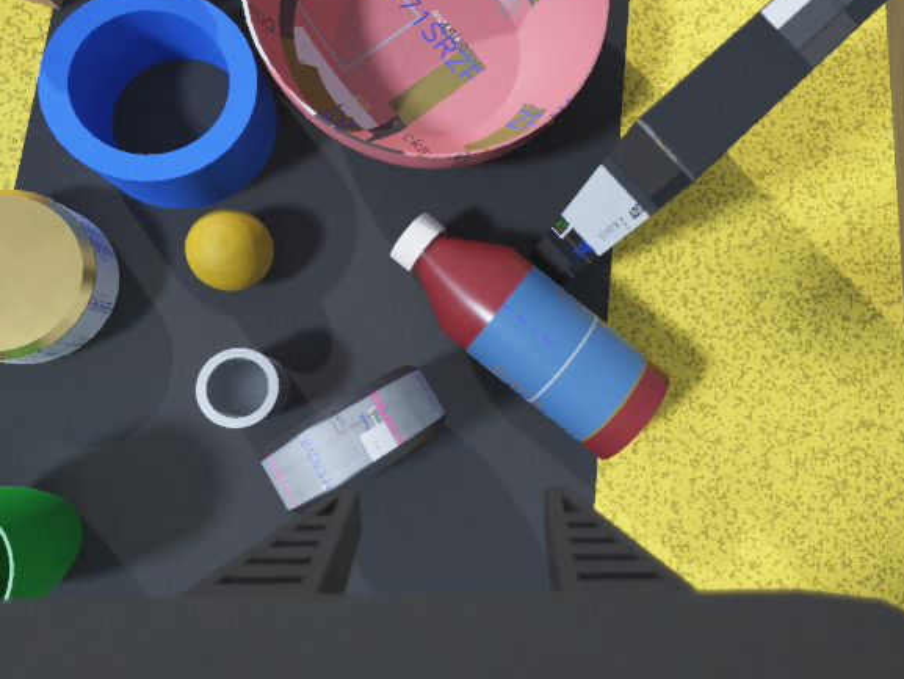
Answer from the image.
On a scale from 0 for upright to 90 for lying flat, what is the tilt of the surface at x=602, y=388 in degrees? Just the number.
82
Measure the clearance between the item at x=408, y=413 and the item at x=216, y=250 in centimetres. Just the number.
7.9
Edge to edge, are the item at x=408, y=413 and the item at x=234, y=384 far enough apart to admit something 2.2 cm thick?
no
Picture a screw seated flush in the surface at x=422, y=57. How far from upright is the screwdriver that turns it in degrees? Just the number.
0
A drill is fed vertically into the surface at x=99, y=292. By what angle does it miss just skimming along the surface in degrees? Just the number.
1
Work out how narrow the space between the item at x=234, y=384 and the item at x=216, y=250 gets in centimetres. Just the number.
3.3
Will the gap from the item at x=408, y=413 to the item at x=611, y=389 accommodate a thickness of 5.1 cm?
no
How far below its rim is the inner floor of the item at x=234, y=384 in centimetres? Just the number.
3.2
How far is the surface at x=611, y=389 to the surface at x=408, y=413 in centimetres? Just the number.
10.0
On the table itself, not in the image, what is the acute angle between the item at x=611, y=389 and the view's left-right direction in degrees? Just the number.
39
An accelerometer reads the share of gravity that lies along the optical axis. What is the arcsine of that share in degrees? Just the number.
84
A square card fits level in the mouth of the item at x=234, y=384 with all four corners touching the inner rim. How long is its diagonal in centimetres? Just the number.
3.0
